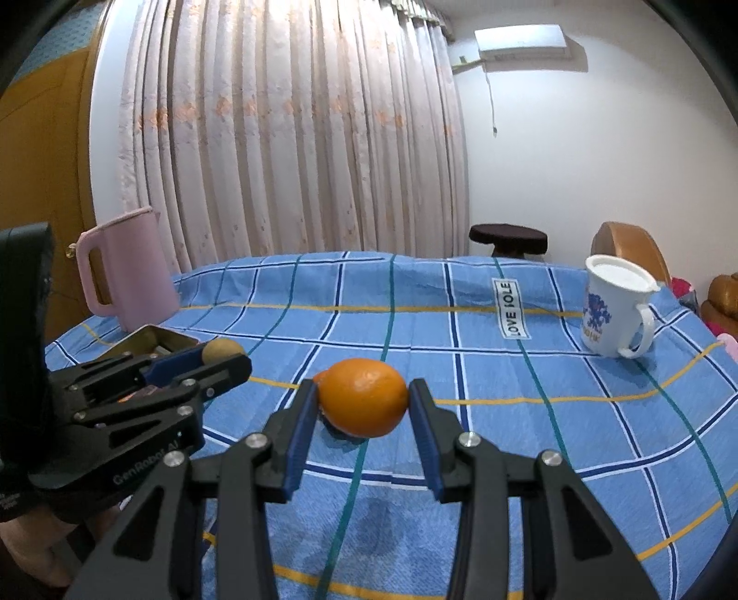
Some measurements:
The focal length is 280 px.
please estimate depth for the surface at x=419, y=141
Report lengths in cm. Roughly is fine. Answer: 175
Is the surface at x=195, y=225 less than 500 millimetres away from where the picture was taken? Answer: Nope
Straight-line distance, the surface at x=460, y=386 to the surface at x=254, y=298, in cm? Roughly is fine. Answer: 35
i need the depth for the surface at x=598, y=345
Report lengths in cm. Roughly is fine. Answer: 24
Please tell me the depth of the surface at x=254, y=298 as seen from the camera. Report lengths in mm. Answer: 442
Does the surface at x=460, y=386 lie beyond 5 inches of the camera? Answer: Yep
